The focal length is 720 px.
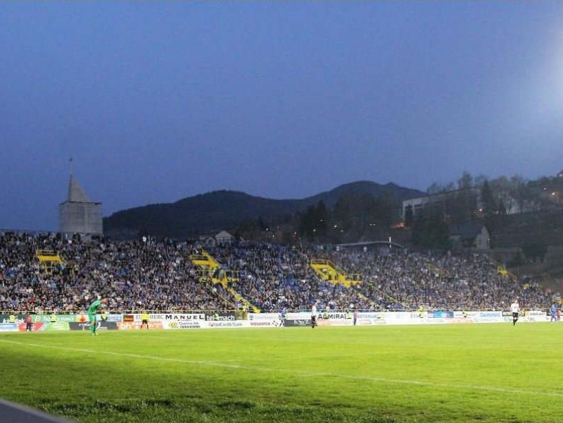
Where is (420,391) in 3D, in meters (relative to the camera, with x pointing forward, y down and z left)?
(12.39, 3.09, -2.39)

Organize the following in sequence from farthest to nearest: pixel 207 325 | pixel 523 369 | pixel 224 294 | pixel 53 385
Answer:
pixel 224 294 → pixel 207 325 → pixel 523 369 → pixel 53 385

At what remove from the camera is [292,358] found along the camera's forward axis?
65.8 ft

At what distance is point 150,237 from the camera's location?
231 feet

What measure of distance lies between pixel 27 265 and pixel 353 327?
25.5 metres

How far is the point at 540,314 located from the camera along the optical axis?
67.1 meters

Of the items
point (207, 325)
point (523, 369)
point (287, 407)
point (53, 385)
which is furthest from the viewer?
point (207, 325)

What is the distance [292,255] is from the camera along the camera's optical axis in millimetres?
76199

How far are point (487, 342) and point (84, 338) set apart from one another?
57.7 ft

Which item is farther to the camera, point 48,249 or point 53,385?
point 48,249

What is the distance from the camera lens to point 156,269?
2471 inches

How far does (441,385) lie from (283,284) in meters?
54.6

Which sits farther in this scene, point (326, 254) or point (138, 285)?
point (326, 254)

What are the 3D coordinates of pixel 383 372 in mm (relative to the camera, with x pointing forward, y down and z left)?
(15768, 3520, -2241)

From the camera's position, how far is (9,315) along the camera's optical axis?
4524 centimetres

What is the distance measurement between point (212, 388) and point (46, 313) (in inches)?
1535

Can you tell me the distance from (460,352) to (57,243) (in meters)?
46.9

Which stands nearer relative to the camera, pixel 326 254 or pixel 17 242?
pixel 17 242

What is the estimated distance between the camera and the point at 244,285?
6579 cm

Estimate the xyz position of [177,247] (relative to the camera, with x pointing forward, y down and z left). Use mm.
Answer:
(69860, 3456, 10089)

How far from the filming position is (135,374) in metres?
15.7

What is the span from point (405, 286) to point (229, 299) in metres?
21.1

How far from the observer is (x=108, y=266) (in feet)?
197
